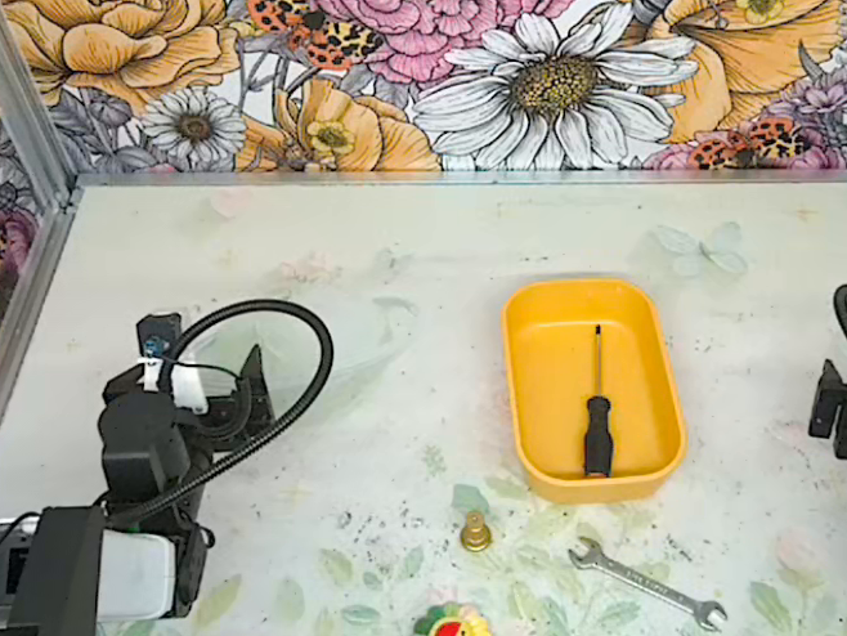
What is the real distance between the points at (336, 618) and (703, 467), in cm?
38.7
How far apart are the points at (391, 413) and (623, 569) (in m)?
0.284
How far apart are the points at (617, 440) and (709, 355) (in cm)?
16.3
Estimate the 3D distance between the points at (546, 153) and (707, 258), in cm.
24.9
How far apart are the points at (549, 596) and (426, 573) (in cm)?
11.6
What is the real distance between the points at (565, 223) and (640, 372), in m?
0.236
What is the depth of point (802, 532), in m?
0.938
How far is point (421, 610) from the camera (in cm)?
89.0
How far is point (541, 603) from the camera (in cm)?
89.3
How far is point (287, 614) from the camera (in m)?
0.887
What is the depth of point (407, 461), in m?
0.989
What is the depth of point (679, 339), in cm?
108.9
